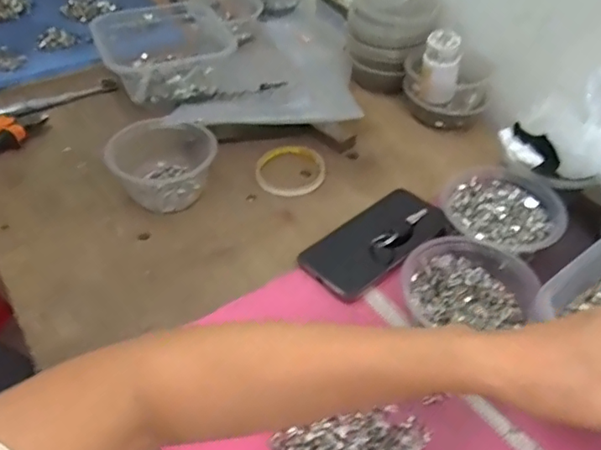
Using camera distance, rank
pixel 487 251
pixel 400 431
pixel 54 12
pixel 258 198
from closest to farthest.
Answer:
pixel 400 431 → pixel 487 251 → pixel 258 198 → pixel 54 12

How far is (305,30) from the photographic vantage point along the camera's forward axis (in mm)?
898

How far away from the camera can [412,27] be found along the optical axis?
2.388 feet

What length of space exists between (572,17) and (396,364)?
0.52m

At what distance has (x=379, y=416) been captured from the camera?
17.17 inches

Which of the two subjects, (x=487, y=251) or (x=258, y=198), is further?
(x=258, y=198)

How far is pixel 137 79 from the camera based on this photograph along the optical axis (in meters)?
0.73

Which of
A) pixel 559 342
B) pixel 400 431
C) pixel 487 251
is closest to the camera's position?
pixel 559 342

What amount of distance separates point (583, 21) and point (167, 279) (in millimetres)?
531

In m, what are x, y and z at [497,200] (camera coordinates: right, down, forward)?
(0.194, -0.024, 0.545)

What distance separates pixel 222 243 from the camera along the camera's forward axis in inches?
23.01

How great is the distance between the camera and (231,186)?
643 mm

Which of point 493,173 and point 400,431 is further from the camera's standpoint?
point 493,173

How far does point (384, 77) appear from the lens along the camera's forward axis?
766 millimetres

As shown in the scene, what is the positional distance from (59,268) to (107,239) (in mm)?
54

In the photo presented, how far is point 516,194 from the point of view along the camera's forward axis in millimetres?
551

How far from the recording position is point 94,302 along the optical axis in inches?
20.54

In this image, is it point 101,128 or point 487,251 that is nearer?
point 487,251

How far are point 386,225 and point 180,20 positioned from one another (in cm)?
46.3

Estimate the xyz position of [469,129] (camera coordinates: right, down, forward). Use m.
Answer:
(0.226, -0.127, 0.740)

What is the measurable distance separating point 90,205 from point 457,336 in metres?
0.45

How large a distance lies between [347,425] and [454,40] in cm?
46.4

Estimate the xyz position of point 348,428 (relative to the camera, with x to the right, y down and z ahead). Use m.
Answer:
(0.037, 0.158, 0.428)
